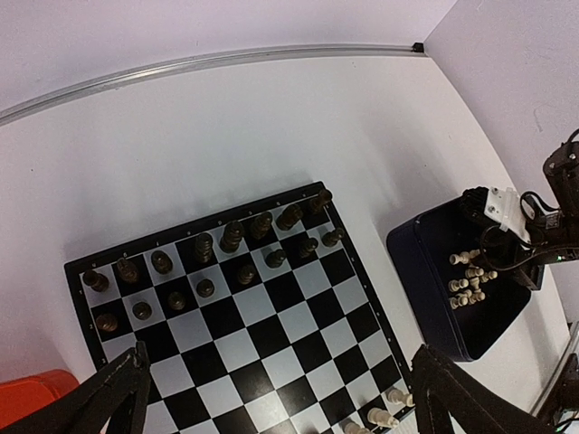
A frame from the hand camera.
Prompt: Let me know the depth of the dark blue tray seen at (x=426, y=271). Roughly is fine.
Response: 30 centimetres.

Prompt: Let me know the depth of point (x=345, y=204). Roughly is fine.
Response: 36 centimetres.

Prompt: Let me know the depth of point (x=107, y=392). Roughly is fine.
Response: 7 centimetres.

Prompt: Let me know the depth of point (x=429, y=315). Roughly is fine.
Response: 31 centimetres.

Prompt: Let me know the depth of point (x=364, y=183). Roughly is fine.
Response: 38 centimetres.

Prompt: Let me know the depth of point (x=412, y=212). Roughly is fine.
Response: 39 centimetres.

